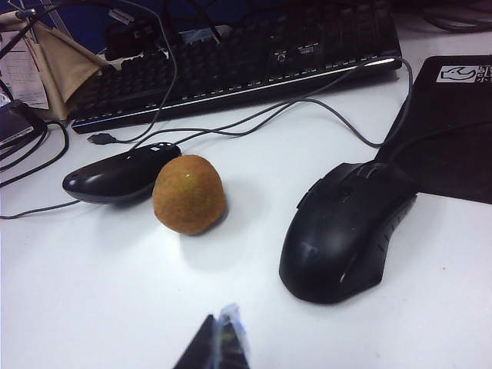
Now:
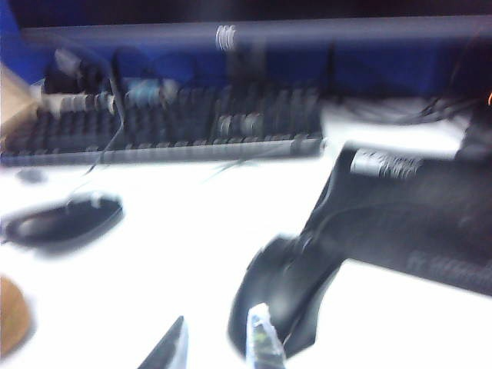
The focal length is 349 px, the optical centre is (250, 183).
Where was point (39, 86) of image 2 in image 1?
[103, 54]
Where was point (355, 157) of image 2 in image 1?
[439, 74]
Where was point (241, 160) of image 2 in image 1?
[299, 98]
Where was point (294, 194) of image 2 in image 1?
[362, 127]
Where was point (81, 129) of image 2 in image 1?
[140, 87]
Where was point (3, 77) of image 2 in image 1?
[66, 47]
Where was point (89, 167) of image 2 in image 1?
[149, 124]
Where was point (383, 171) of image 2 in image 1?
[476, 83]
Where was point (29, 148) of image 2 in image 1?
[96, 113]
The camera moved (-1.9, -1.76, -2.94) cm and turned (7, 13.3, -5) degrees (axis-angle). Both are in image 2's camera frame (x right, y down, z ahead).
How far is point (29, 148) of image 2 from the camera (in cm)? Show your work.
Same point in image 1: (96, 113)
Lens distortion: small
Corrected for the turn = (96, 113) rotated by (-7, -13.3, 5) degrees = (-3, 131)
Parallax in x = -3 − 29 = -32 px
Pixels from centre = -3 − 250 = -253 px
Depth = (focal length × move right − pixels from centre × move ahead) / parallax = (349 × (-1.9) − (-253) × (-2.94)) / (-32) = (-663.1 − 743.82) / (-32) = -1406.92 / (-32) = 44.0 cm
